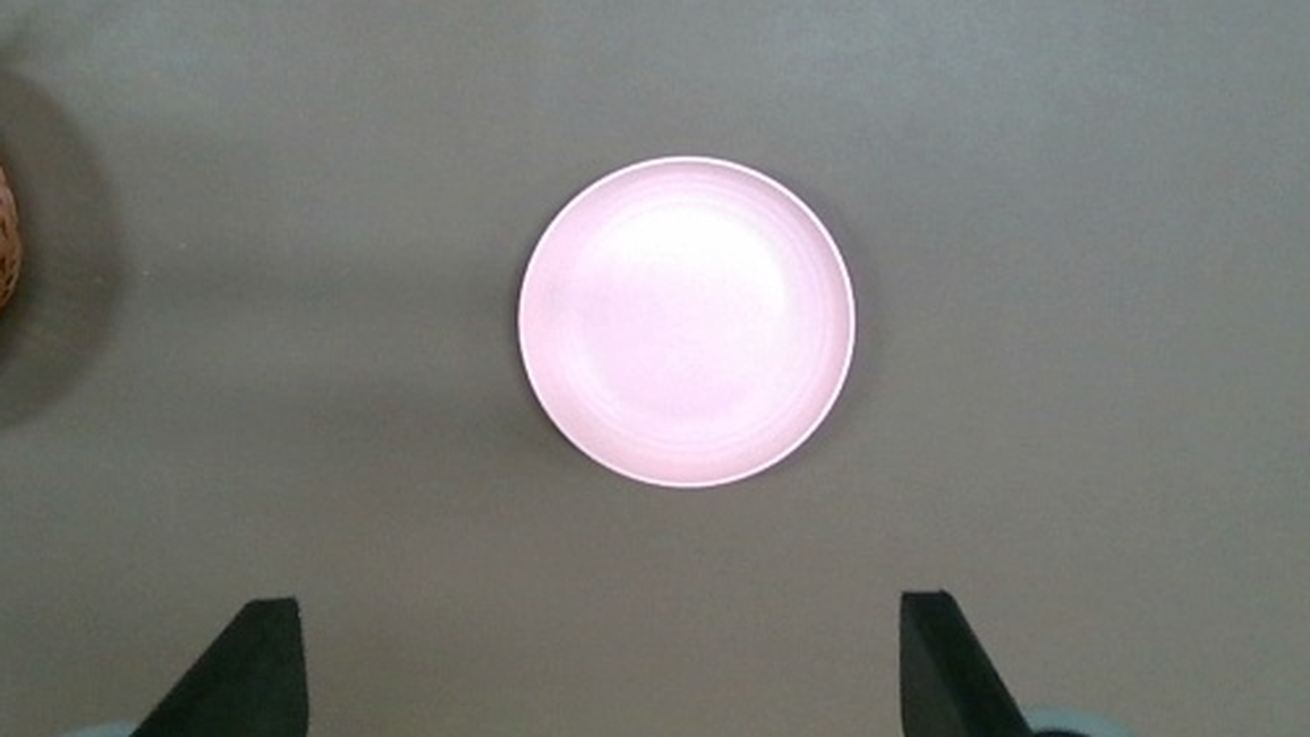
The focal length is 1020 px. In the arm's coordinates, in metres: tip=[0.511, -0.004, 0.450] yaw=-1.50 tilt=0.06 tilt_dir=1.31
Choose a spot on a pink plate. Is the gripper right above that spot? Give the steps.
Pink plate: at (688, 322)
Where the gripper would land: (687, 275)
Offset right in the image: about 0.001 m
Offset up in the image: about -0.028 m
Image right, in the arm's axes = (cos(yaw), sin(yaw)) = (cos(-1.50), sin(-1.50)) = (0.071, -0.997)
Image up, in the arm's axes = (-sin(yaw), cos(yaw)) = (0.997, 0.071)
Move = offset right * image right + offset up * image up = 0.001 * (0.071, -0.997) + (-0.028) * (0.997, 0.071) = (-0.028, -0.003) m
Goal = tip + move = (0.511, -0.004) + (-0.028, -0.003) = (0.483, -0.007) m
Length of the move = sqrt((-0.028)^2 + (-0.003)^2) = 0.028 m
Lined up (within 0.02 m)? 0.028 >= 0.02, so no
